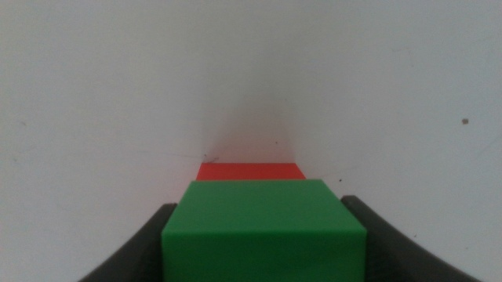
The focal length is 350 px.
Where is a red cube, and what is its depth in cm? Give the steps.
Location: (250, 170)
Endpoints: (198, 171), (300, 171)
Size in the image = 300 − 198 = 102 px
Physical size ≈ 4.7 cm
Depth = focal length × physical size ÷ size in the image = 350 × 4.7 ÷ 102 = 16.1 cm
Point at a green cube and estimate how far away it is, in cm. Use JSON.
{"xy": [263, 230], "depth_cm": 9.5}
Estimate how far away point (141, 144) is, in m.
0.164
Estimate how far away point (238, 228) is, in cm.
9.6
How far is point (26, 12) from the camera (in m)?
0.150
